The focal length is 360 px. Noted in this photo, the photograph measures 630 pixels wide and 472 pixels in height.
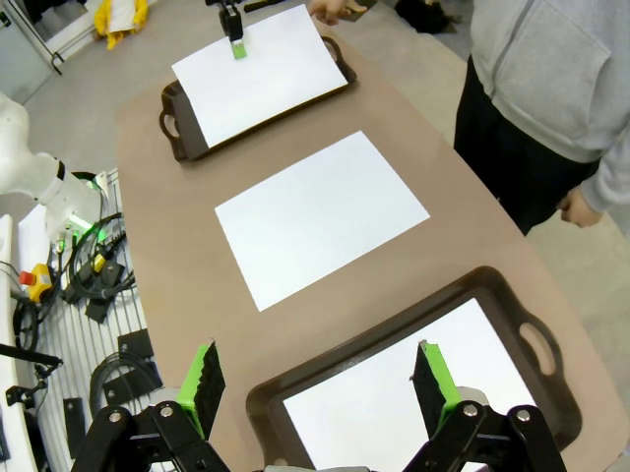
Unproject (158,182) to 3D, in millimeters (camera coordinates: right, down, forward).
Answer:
(-263, -115, 596)

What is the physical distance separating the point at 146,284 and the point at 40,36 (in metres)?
3.718

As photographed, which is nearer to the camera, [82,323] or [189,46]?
[82,323]

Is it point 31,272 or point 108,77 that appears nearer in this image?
point 31,272

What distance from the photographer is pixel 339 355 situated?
0.415 m

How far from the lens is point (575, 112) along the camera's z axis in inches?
14.03

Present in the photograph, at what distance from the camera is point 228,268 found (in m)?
0.499

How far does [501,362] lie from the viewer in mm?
363

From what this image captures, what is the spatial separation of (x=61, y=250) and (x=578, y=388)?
0.976 meters

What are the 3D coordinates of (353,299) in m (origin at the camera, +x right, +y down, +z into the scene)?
(0.058, 0.065, 0.441)

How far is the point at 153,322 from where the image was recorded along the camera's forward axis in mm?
491

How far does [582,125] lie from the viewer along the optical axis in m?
0.361

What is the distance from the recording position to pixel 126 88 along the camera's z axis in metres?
2.083

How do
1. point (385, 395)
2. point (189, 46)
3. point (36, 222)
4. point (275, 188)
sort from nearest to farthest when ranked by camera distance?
point (385, 395) < point (275, 188) < point (36, 222) < point (189, 46)

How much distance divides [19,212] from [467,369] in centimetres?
264.8

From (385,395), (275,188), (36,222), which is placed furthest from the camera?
(36,222)

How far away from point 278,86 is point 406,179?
0.280 m

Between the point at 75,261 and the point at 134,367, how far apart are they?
0.299m

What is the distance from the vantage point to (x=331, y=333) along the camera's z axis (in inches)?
17.06

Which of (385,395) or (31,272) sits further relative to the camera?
(31,272)

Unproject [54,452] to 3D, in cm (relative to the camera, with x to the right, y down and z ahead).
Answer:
(-53.0, 43.3, 52.5)

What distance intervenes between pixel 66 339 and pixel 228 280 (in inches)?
17.23

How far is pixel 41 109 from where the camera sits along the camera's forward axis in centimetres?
255.1
